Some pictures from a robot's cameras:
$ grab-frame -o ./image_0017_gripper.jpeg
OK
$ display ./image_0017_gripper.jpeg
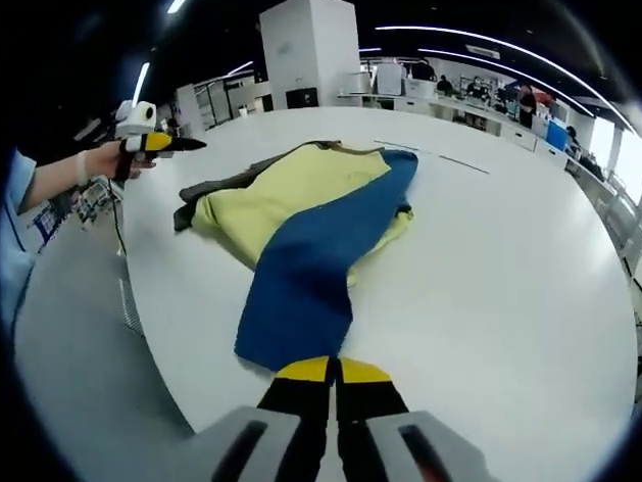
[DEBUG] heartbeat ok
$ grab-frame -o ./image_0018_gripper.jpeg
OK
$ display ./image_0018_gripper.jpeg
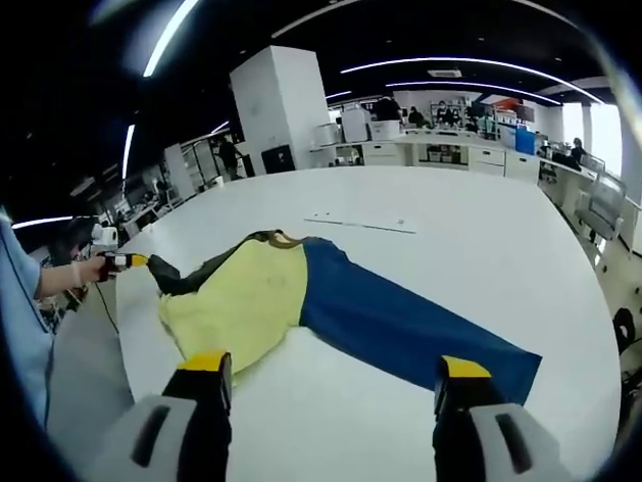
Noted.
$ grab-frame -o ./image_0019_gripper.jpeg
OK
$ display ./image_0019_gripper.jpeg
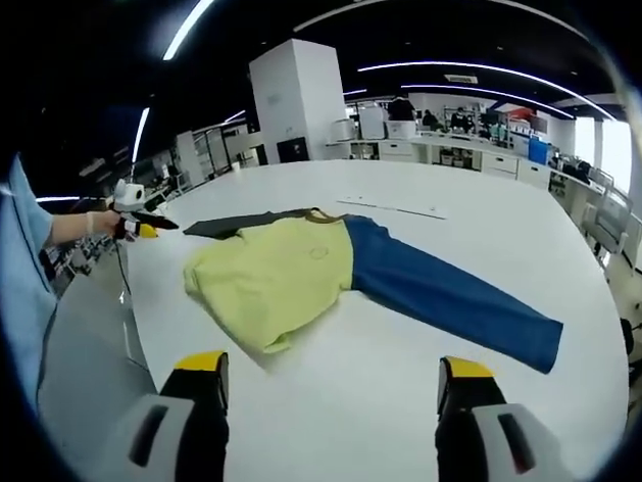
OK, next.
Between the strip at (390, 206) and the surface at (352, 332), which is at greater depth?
the strip at (390, 206)
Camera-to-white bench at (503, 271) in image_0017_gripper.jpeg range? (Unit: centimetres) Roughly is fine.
around 15 cm
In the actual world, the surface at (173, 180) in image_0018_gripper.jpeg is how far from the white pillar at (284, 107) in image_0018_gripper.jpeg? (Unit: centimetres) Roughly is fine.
around 428 cm
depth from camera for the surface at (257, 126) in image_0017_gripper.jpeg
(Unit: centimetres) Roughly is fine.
around 87 cm
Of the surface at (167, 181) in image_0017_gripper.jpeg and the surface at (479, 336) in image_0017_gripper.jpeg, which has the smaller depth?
the surface at (479, 336) in image_0017_gripper.jpeg
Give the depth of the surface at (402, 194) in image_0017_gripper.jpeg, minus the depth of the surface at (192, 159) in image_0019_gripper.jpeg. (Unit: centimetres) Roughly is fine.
-475 cm
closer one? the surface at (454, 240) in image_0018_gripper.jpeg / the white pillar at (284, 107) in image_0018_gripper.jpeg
the surface at (454, 240) in image_0018_gripper.jpeg
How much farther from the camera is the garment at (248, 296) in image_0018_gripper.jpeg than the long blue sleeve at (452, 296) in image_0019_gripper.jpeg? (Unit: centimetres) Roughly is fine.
10 cm
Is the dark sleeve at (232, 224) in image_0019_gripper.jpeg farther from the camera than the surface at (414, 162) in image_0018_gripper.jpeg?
no
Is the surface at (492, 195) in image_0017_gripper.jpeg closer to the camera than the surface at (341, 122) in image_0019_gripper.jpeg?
yes
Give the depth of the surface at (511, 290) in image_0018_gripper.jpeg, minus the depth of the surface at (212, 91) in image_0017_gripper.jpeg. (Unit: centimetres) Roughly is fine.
-402 cm
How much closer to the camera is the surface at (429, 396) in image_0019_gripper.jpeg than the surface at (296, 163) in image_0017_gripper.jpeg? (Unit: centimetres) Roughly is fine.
22 cm
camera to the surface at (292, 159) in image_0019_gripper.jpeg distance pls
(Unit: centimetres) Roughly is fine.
around 272 cm
